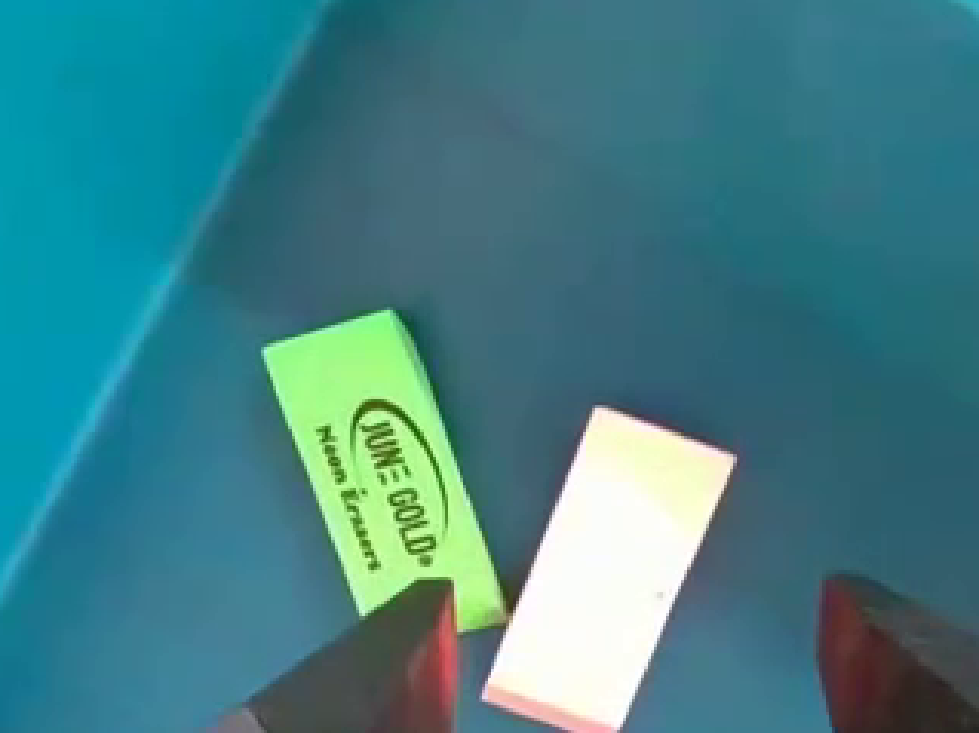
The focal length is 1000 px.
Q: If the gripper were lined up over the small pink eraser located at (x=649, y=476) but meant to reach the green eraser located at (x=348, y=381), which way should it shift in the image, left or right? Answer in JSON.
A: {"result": "left"}
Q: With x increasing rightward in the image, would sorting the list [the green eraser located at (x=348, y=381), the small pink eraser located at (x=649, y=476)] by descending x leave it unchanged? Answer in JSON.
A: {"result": "no"}
